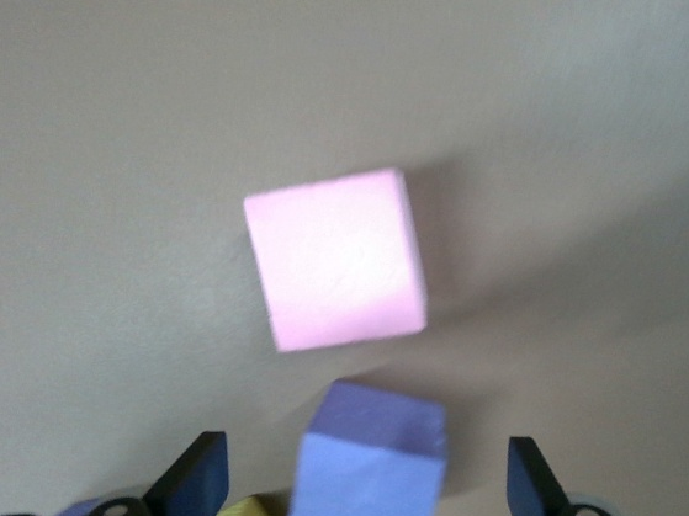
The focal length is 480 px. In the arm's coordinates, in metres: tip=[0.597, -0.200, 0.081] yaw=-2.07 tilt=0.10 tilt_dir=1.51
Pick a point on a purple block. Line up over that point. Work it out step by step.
Purple block: at (374, 445)
Spot straight below the gripper: (393, 377)
Gap right in the picture ~ -0.002 m
Gap up in the picture ~ -0.010 m
Picture right, in the arm's axes = (cos(yaw), sin(yaw)) = (cos(-2.07), sin(-2.07)) = (-0.479, -0.878)
Picture up, in the arm's axes = (-sin(yaw), cos(yaw)) = (0.878, -0.479)
Move = gap right * picture right + gap up * picture up = -0.002 * (-0.479, -0.878) + (-0.010) * (0.878, -0.479) = (-0.008, 0.007) m
New position = tip + move = (0.597, -0.200) + (-0.008, 0.007) = (0.589, -0.193) m
Distance to move = sqrt((-0.008)**2 + 0.007**2) = 0.011 m
Lined up before the move (within 0.02 m)? 0.011 < 0.02, so yes
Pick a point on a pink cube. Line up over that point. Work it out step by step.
Pink cube: at (333, 241)
Spot straight below the gripper: (393, 377)
Gap right in the picture ~ -0.015 m
Gap up in the picture ~ 0.075 m
Picture right, in the arm's axes = (cos(yaw), sin(yaw)) = (cos(-2.07), sin(-2.07)) = (-0.479, -0.878)
Picture up, in the arm's axes = (-sin(yaw), cos(yaw)) = (0.878, -0.479)
Move = gap right * picture right + gap up * picture up = -0.015 * (-0.479, -0.878) + 0.075 * (0.878, -0.479) = (0.073, -0.023) m
New position = tip + move = (0.597, -0.200) + (0.073, -0.023) = (0.670, -0.223) m
Distance to move = sqrt(0.073**2 + (-0.023)**2) = 0.077 m
Lined up before the move (within 0.02 m)? 0.077 >= 0.02, so no
